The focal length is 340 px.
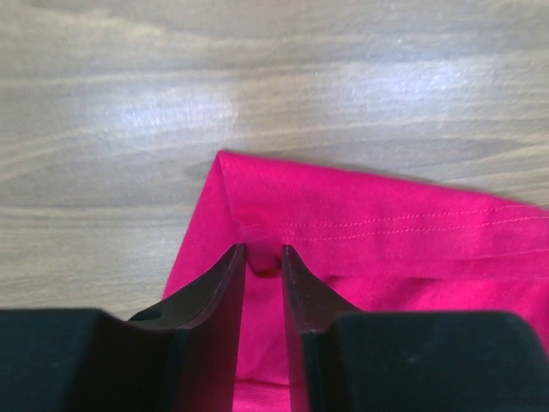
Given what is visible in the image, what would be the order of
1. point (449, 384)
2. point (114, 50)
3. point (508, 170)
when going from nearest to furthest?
1. point (449, 384)
2. point (114, 50)
3. point (508, 170)

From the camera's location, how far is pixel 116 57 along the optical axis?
0.455ft

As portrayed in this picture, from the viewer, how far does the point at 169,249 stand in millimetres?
165

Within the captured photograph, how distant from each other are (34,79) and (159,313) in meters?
0.13

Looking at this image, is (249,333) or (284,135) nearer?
(284,135)

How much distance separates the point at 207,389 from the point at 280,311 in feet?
0.34

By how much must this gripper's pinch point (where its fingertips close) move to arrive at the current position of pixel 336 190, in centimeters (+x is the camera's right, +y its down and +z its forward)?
(3.4, -2.8, 0.4)

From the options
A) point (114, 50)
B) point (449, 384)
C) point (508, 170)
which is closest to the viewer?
point (449, 384)

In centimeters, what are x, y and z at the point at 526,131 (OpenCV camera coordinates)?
(11.5, -3.6, 15.3)

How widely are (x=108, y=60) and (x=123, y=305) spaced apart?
0.12 metres

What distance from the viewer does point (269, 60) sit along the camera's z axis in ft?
0.46

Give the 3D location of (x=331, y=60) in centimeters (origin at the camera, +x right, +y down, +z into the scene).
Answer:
(2.3, -6.4, 14.2)

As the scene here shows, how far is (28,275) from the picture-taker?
0.17 meters

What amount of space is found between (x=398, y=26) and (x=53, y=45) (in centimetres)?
14.3

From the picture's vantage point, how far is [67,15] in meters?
0.13

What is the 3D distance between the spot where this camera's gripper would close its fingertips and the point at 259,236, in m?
0.01

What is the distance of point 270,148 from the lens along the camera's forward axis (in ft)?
0.50

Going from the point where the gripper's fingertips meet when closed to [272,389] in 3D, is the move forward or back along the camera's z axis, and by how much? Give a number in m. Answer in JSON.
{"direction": "forward", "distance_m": 0.029}

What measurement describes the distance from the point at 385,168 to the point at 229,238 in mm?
80

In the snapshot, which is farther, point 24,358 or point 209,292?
point 209,292

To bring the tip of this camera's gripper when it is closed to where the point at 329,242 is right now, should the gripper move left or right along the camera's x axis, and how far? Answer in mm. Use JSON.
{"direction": "right", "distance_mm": 32}

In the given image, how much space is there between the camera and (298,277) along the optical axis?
10.3cm

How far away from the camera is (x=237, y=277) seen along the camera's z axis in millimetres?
111

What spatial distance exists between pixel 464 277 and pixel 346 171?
8.1 centimetres

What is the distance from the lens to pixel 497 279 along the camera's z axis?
16.7cm

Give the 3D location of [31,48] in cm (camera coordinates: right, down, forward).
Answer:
(-10.1, -6.6, 13.7)

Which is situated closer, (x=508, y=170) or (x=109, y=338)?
(x=109, y=338)
